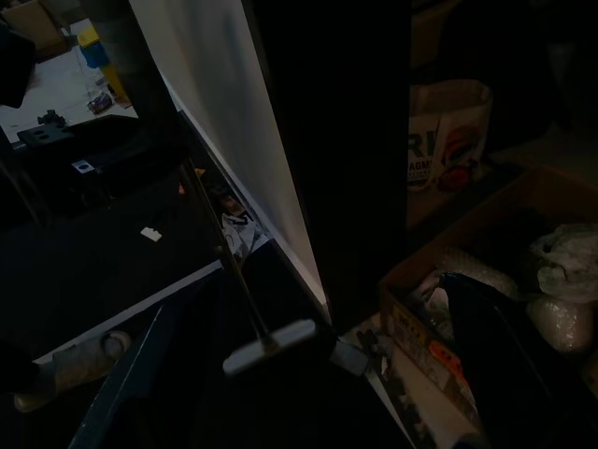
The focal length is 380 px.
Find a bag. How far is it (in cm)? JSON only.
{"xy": [449, 112], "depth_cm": 81.4}
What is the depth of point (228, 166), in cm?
110.5
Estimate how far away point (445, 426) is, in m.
0.630
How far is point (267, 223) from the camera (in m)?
0.939
